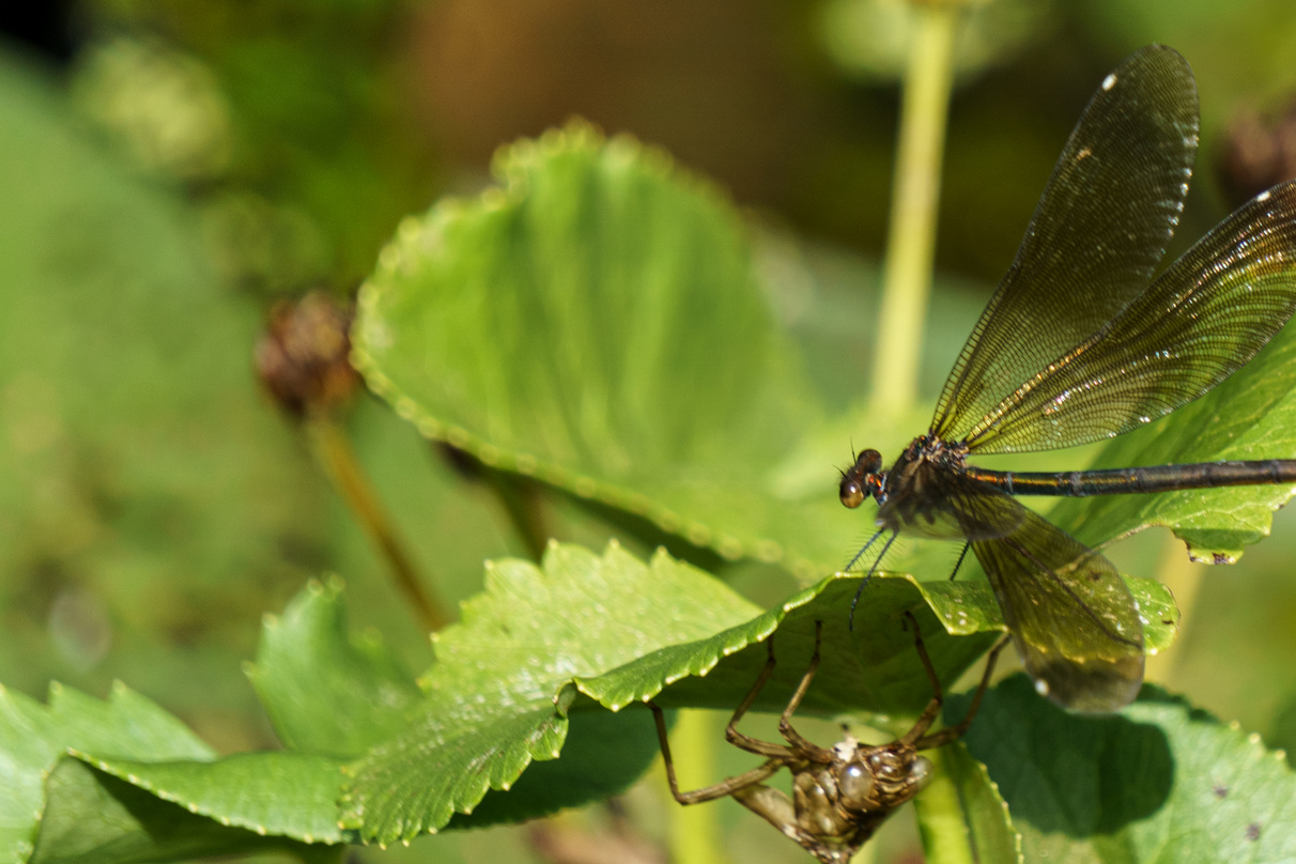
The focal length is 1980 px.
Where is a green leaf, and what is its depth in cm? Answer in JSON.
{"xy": [643, 662], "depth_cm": 13.5}
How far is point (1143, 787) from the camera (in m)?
0.144
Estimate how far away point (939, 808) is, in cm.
14.0
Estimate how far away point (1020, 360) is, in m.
0.192
